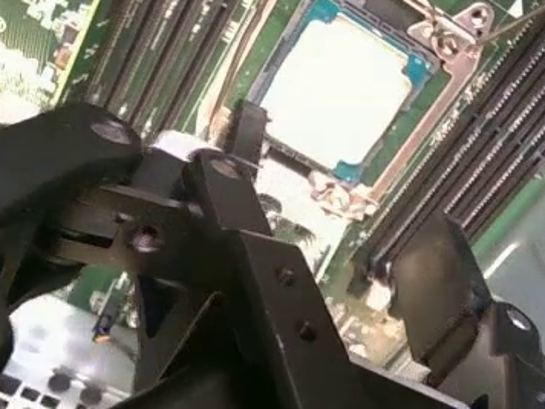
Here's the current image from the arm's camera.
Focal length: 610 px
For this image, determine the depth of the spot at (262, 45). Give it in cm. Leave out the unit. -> 20.6
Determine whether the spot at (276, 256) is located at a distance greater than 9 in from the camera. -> No.
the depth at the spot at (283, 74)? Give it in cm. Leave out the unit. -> 20.5
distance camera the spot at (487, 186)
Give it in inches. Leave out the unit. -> 8.8
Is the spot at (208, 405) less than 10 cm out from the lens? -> Yes.
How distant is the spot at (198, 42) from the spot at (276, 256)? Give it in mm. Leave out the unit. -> 138
